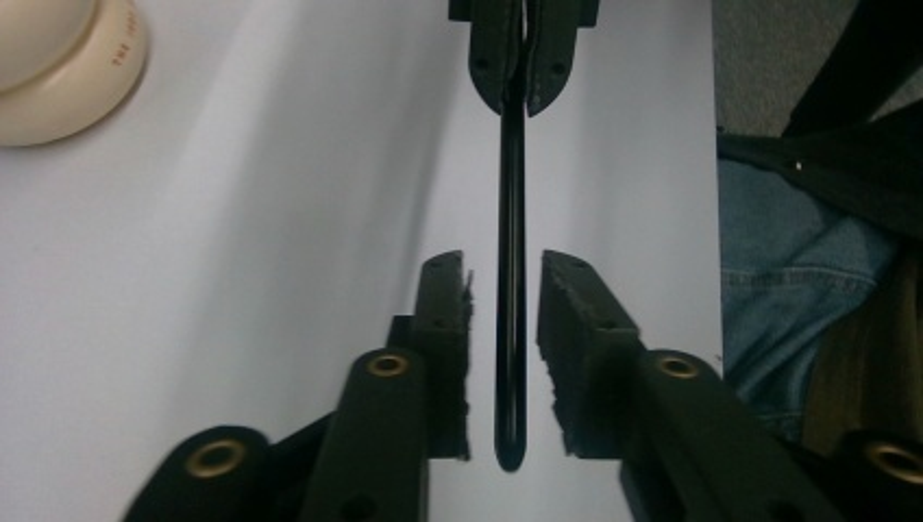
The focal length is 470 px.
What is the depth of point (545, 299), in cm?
10.6
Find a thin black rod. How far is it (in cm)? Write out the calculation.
Position in the image: (510, 266)
Opposite edges: (510, 83), (510, 470)
Size in pixels = 470 - 83 = 387 px
Actual size ~ 8.5 cm
Distance = focal length * actual size / size in pixels = 470 * 8.5 / 387 = 10.3 cm
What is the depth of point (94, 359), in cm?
19.4
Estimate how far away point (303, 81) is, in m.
0.24
